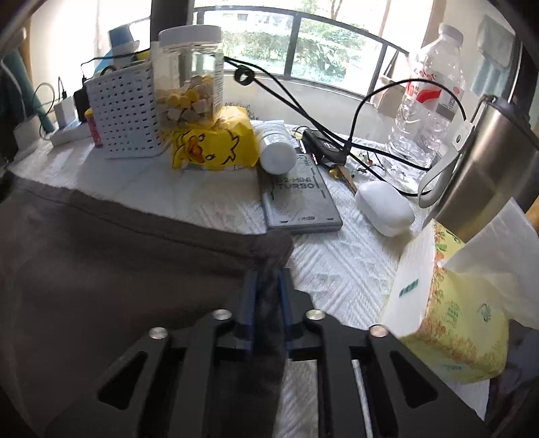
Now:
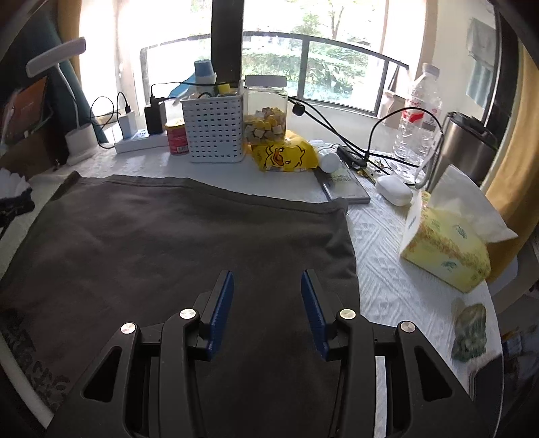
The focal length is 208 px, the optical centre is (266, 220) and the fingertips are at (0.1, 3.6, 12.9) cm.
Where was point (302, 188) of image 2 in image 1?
[228, 201]
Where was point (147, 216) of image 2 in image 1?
[30, 247]
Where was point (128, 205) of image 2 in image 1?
[26, 227]
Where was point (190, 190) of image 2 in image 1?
[71, 210]
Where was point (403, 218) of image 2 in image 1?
[394, 260]
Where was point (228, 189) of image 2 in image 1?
[122, 204]
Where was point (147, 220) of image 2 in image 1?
[28, 254]
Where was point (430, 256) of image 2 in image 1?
[425, 358]
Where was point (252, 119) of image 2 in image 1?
[169, 94]
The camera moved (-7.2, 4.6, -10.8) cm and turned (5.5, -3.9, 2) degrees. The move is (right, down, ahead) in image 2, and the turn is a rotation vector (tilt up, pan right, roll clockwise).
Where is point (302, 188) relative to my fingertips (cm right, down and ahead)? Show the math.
Same point in image 1: (228, 201)
Lens distortion: small
With the camera's turn undone = (228, 201) rotated by (-5.5, 3.9, -2) degrees = (242, 222)
Disparity in x = 242 − 302 = -60 px
Pixels from centre = 242 − 266 = -24 px
Depth = (focal length × move right − pixels from centre × move ahead) ÷ disparity = (208 × (-7.2) − (-24) × (-10.8)) ÷ (-60) = (-1497.6 − 259.2) ÷ (-60) = -1756.8 ÷ (-60) = 29.3 cm
Right of the camera = (x − centre x) × depth ÷ focal length = (302 − 266) × 29.3 ÷ 208 = 5.1 cm
Down from the camera = (y − centre y) × depth ÷ focal length = (188 − 220) × 29.3 ÷ 208 = -4.5 cm
From the fingertips = (right, down, depth) − fingertips = (5.1, -4.5, 29.3) − (0.1, 3.6, 12.9) = (5.0, -8.1, 16.4) cm
Would closing now pinch that exact spot? no
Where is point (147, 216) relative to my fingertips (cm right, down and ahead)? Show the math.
Same point in image 1: (30, 247)
Lens distortion: too large to triangulate
Estimated depth ≈ 22.2 cm
Right of the camera ≈ -14.4 cm
Down from the camera ≈ -0.4 cm
From the fingertips = (right, down, depth) − fingertips = (-14.4, -0.4, 22.2) − (0.1, 3.6, 12.9) = (-14.5, -4.0, 9.3) cm
Would closing now pinch that exact spot? no
